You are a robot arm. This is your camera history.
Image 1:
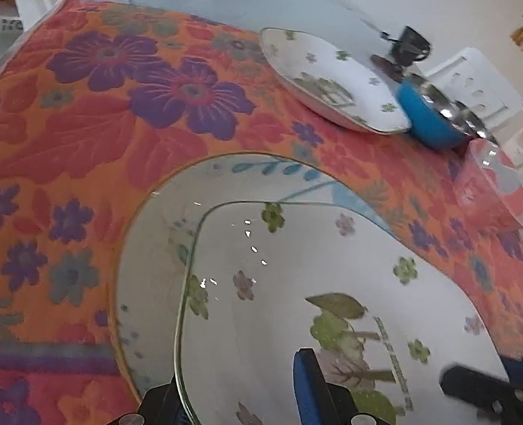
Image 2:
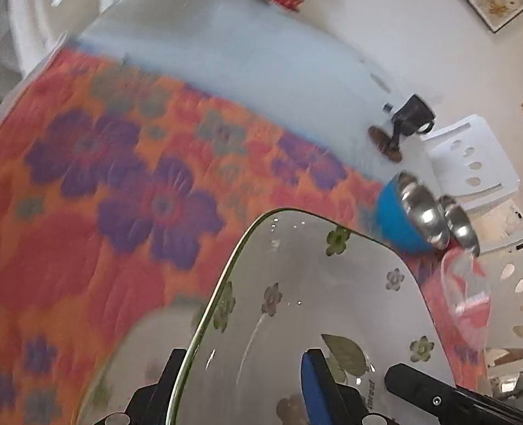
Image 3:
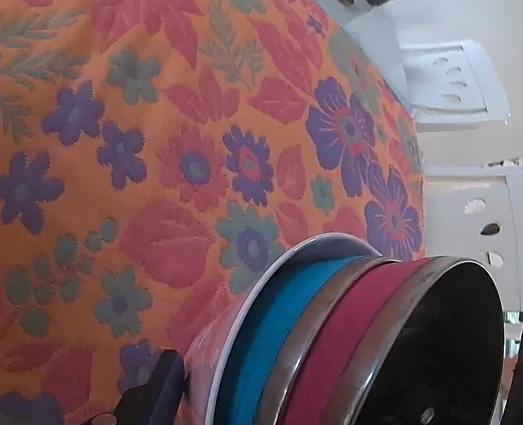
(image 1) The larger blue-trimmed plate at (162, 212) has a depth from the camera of 6.2 in.
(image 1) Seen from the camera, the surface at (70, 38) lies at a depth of 10.2 in.
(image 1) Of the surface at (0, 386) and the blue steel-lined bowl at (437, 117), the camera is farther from the blue steel-lined bowl at (437, 117).
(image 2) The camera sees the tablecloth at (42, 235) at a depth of 8.2 in.
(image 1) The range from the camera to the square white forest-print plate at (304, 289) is 6.7 in.
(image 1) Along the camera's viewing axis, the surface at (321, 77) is 15.5 in out.
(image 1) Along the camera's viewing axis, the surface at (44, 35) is 9.9 in out.
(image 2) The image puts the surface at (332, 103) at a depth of 24.4 in.
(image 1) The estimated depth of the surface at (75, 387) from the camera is 4.7 in.
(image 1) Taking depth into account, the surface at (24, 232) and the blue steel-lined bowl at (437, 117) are 16.9 in apart.
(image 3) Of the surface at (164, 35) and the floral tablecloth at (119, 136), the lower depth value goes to the floral tablecloth at (119, 136).
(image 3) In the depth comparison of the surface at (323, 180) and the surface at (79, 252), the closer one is the surface at (79, 252).
